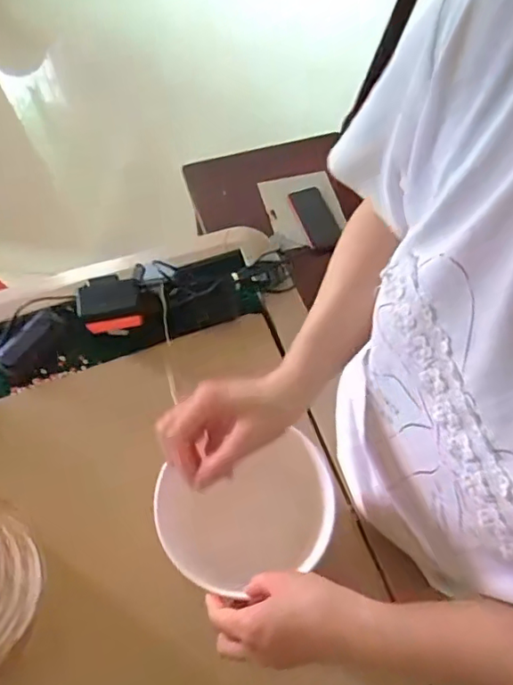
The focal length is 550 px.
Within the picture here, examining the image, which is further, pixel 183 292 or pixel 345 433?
pixel 183 292

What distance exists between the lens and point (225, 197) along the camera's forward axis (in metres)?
1.22

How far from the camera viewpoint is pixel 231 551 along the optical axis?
1.699 feet

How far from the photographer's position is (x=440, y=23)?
303mm

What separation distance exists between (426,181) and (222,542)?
36.6 cm

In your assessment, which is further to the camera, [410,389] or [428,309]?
[410,389]

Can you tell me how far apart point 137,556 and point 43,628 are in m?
0.12

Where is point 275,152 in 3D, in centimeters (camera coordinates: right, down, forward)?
(4.4, -43.4, 125.2)

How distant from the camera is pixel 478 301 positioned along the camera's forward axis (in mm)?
312

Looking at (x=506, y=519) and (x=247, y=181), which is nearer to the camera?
(x=506, y=519)

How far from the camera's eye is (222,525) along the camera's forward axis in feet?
1.72

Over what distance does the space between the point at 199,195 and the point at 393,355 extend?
909 millimetres

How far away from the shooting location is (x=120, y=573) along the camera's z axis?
644 mm

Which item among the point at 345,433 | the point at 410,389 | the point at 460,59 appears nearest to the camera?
the point at 460,59

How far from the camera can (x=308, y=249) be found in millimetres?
1193

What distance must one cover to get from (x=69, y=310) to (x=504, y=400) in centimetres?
58.2

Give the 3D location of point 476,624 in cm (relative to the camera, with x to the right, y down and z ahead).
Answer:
(15.6, 20.0, 38.8)

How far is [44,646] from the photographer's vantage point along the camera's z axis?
0.58m

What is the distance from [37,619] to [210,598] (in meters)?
0.25

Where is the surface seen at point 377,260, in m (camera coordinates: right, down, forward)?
(0.105, -0.071, 0.477)

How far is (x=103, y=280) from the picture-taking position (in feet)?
2.28

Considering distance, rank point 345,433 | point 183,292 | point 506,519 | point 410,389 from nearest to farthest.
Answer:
point 506,519 < point 410,389 < point 345,433 < point 183,292

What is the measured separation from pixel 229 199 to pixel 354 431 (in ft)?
2.56
